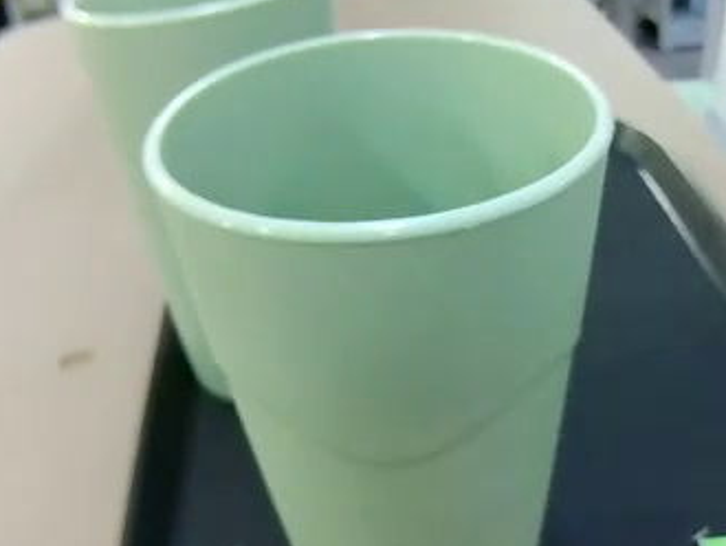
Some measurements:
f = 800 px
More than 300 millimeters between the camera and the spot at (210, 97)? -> no
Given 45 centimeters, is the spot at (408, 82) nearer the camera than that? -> yes
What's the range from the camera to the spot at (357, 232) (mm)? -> around 112 millimeters
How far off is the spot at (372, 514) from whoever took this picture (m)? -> around 0.156 meters
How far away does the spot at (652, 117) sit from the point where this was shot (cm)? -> around 48.1 centimeters
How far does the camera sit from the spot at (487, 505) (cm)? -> around 15.8 centimeters
